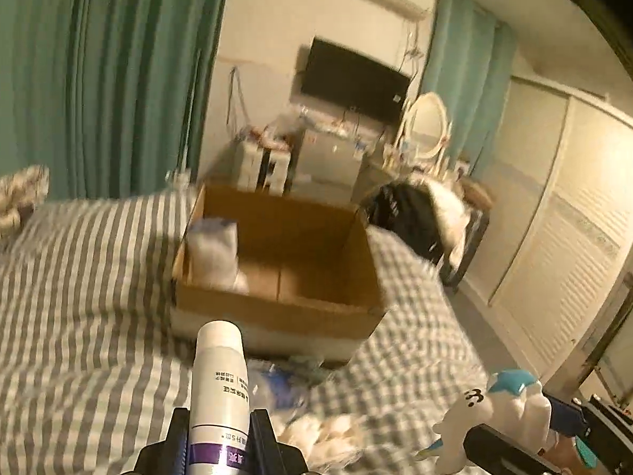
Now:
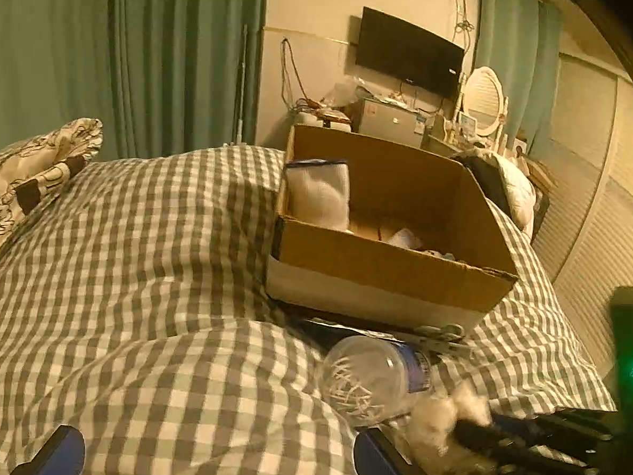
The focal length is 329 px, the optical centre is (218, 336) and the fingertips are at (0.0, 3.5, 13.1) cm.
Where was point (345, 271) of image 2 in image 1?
[230, 315]
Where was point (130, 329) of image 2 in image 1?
[67, 363]
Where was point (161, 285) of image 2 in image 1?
[91, 326]
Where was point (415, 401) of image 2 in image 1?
[290, 416]
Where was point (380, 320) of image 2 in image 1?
[265, 352]
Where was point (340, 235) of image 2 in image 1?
[217, 291]
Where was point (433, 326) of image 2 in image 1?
[306, 356]
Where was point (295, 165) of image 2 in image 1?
[193, 228]
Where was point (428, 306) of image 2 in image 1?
[304, 339]
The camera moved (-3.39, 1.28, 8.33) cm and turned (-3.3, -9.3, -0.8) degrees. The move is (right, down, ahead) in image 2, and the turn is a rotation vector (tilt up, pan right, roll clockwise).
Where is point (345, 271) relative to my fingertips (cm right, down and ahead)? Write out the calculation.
In image 1: (230, 315)
Lens distortion: too large to triangulate
Depth by eye ≈ 22.9 cm
Right of the camera ≈ 9.5 cm
Down from the camera ≈ -4.8 cm
Offset = (right, down, depth) − fingertips = (9.5, -4.8, 22.9) − (0.0, 3.5, 13.1) = (9.5, -8.3, 9.8) cm
Between the fingers? no
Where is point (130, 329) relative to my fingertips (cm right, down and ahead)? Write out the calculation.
In image 1: (67, 363)
Lens distortion: too large to triangulate
Depth by eye ≈ 27.6 cm
Right of the camera ≈ -7.6 cm
Down from the camera ≈ -0.5 cm
Offset = (right, down, depth) − fingertips = (-7.6, -0.5, 27.6) − (0.0, 3.5, 13.1) = (-7.6, -4.0, 14.5) cm
Between the fingers? no
